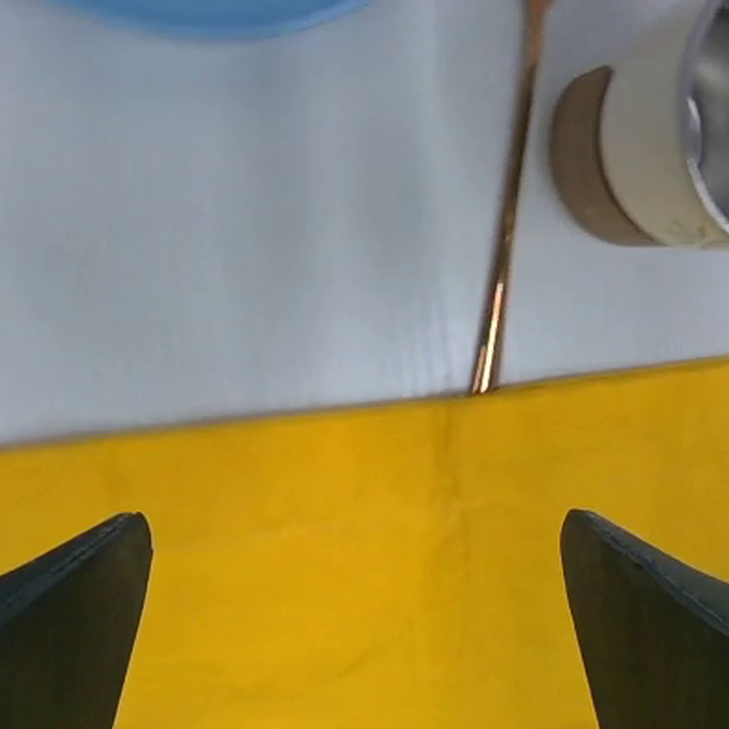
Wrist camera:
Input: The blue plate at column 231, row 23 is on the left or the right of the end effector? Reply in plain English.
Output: From the hand's current position, the blue plate at column 231, row 23 is to the left.
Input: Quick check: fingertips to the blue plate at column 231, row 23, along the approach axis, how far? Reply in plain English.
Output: Along the gripper's pointing direction, the blue plate at column 231, row 23 lies ahead of the fingertips by 13.7 cm.
